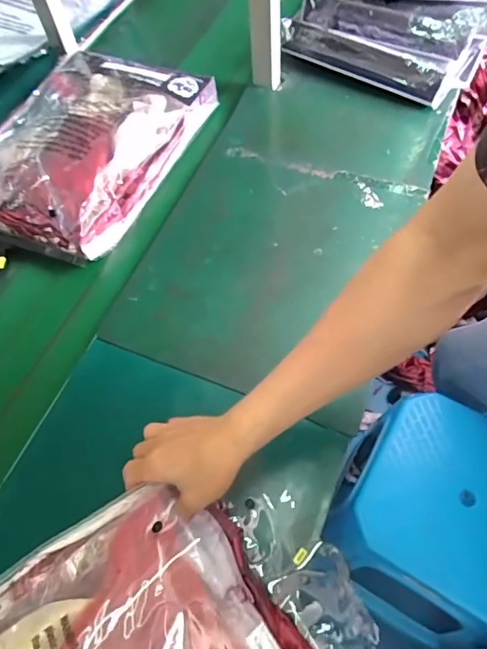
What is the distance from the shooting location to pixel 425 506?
0.732 m

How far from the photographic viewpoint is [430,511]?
0.728 m

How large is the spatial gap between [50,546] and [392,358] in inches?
14.16

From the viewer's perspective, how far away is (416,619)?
0.864 metres

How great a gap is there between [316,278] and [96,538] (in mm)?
404

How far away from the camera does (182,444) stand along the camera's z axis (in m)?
0.419

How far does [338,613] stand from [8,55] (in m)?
1.100

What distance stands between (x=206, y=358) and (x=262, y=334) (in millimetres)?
78

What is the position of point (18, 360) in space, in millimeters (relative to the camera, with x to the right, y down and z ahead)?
(-310, 49, 626)

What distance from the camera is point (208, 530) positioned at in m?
0.445

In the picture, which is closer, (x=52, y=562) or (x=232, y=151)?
(x=52, y=562)

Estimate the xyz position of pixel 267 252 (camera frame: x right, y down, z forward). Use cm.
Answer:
(3.3, -10.2, 65.1)

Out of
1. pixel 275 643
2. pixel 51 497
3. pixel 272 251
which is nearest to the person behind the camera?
pixel 275 643

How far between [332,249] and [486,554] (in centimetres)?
50.6

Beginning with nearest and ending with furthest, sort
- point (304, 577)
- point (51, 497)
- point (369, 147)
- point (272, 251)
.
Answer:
point (304, 577), point (51, 497), point (272, 251), point (369, 147)

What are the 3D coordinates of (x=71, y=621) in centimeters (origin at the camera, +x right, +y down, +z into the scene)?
(-13.8, 23.8, 36.6)

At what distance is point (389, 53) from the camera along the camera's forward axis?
0.800 m

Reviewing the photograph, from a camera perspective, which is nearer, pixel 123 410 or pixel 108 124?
pixel 123 410

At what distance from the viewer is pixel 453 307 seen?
370 millimetres

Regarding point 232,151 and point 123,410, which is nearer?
point 123,410

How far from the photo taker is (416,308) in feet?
1.211

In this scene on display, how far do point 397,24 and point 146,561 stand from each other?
911mm

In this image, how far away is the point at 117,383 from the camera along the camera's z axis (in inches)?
22.69
